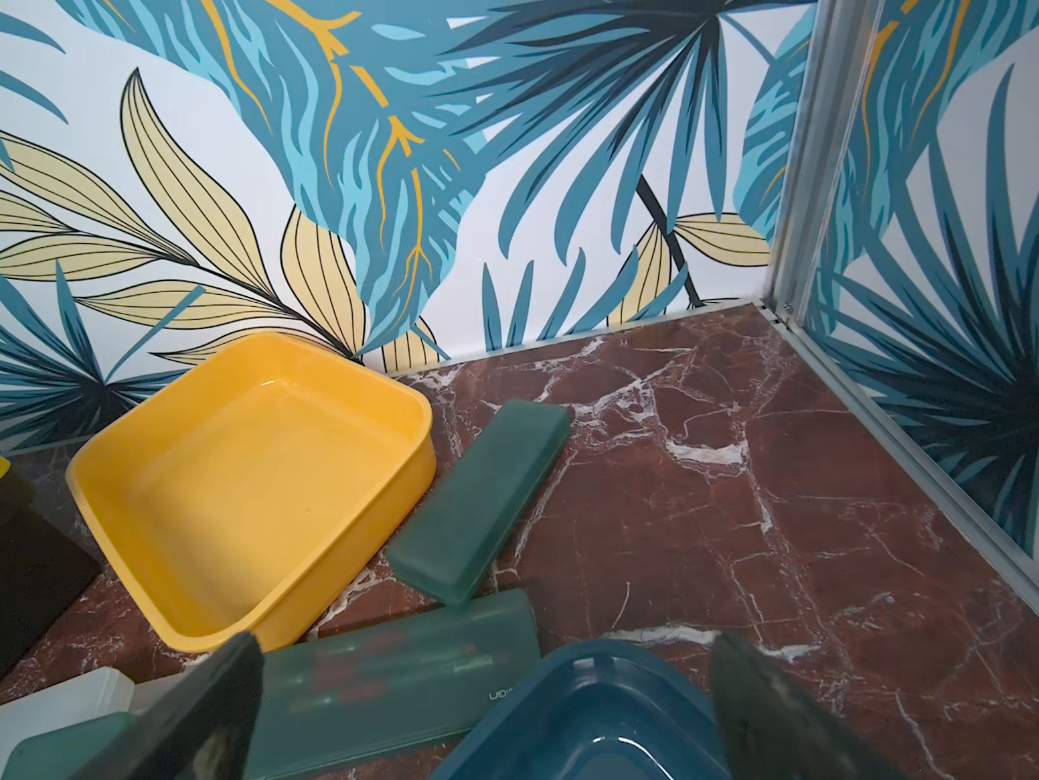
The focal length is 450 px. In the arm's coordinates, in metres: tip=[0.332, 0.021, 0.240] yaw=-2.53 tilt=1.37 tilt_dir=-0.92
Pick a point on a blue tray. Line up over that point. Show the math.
Blue tray: at (580, 654)
Where the gripper would land: below the image
Offset right in the image ≈ 0.020 m
Offset up in the image ≈ 0.064 m
Image right, in the arm's axes = (cos(yaw), sin(yaw)) = (cos(-2.53), sin(-2.53)) = (-0.819, -0.574)
Image up, in the arm's axes = (-sin(yaw), cos(yaw)) = (0.574, -0.819)
Move = offset right × image right + offset up × image up = 0.020 × (-0.819, -0.574) + 0.064 × (0.574, -0.819) = (0.020, -0.064) m
Target = tip + move = (0.332, 0.021) + (0.020, -0.064) = (0.352, -0.043) m
Distance to move = √(0.020² + (-0.064)²) = 0.067 m
Already lined up (within 0.02 m)? 0.067 ≥ 0.02, so no
